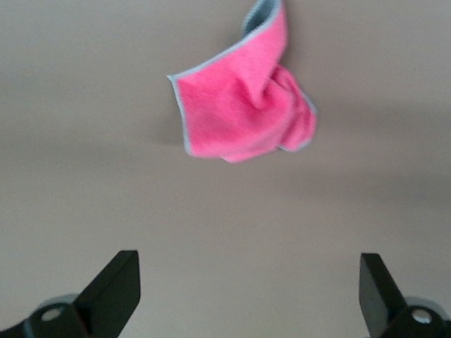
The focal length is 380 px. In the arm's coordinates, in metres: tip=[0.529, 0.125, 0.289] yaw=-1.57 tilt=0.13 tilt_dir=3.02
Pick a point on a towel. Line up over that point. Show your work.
Towel: at (244, 107)
Spot straight below the gripper: (269, 127)
Gap right in the picture ~ -0.027 m
Gap up in the picture ~ 0.017 m
Picture right, in the arm's axes = (cos(yaw), sin(yaw)) = (cos(-1.57), sin(-1.57)) = (0.001, -1.000)
Picture up, in the arm's axes = (-sin(yaw), cos(yaw)) = (1.000, 0.001)
Move = gap right * picture right + gap up * picture up = -0.027 * (0.001, -1.000) + 0.017 * (1.000, 0.001) = (0.017, 0.027) m
Goal = tip + move = (0.529, 0.125) + (0.017, 0.027) = (0.546, 0.152) m
Length of the move = sqrt(0.017**2 + 0.027**2) = 0.032 m
Lined up before moving (within 0.02 m)? 0.032 >= 0.02, so no
